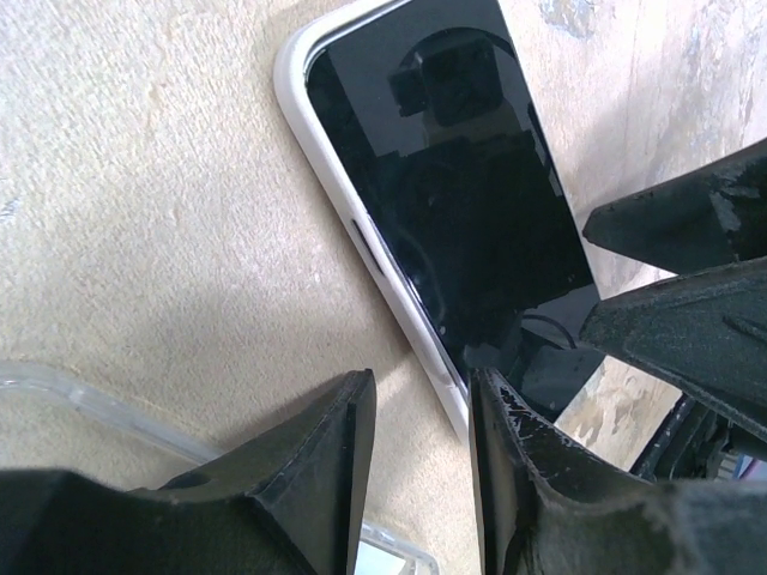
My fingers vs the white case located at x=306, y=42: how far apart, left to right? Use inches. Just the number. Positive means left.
0.9
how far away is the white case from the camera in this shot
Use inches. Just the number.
4.4
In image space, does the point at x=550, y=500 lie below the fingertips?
Yes.
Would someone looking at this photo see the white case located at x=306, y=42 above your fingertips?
Yes.
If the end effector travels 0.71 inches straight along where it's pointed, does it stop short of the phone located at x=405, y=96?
Yes.
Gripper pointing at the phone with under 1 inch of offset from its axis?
No.
